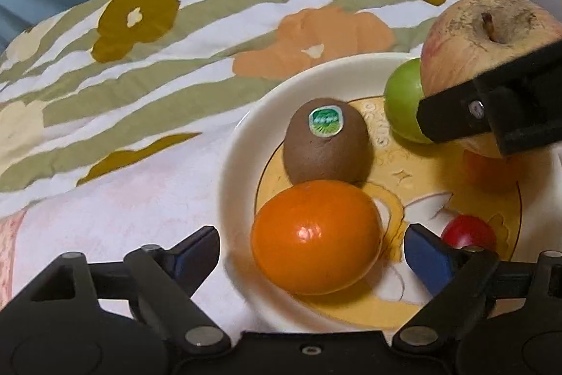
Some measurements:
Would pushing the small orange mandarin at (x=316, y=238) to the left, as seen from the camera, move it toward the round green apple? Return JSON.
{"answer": "no"}

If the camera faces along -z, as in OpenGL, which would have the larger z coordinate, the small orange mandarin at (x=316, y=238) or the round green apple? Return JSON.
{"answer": "the small orange mandarin"}

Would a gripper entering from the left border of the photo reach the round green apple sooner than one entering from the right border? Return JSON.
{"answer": "no"}

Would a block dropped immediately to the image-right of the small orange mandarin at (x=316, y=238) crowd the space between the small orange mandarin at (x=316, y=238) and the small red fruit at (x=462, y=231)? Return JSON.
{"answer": "yes"}

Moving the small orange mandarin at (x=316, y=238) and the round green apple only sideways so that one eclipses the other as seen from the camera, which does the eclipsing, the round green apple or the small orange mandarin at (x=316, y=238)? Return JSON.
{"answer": "the small orange mandarin"}

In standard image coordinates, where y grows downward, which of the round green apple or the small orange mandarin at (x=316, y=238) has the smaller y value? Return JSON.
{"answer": "the round green apple"}

